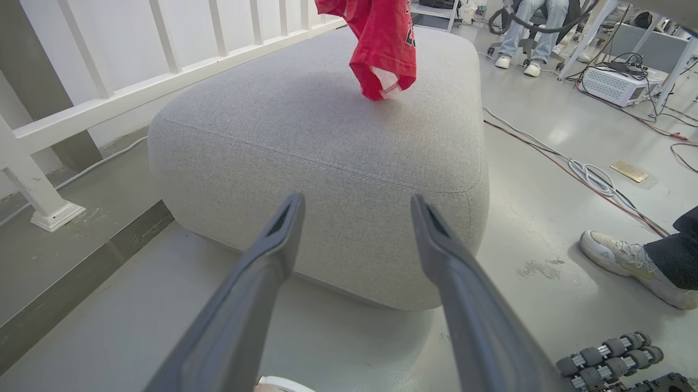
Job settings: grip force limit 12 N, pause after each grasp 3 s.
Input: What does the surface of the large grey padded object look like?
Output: Woven, slightly speckled fabric
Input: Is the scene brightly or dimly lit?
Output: The scene is brightly and fairly evenly lit.
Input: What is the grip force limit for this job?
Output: 12 N
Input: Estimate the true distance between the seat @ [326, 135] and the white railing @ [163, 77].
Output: 586 mm
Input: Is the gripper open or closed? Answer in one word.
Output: Open
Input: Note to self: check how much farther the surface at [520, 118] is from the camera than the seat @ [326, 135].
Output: 976 mm
